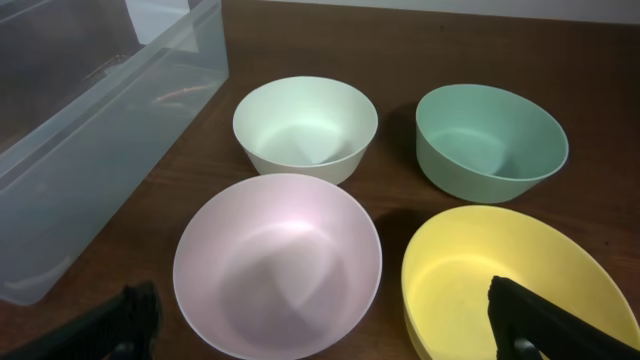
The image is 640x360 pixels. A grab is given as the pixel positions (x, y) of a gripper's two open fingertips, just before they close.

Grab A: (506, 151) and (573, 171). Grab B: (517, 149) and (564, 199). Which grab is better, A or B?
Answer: A

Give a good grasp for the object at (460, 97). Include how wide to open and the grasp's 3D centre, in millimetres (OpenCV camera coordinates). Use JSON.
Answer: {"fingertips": [[503, 165], [577, 177]], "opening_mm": 58, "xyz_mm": [185, -6, 267]}

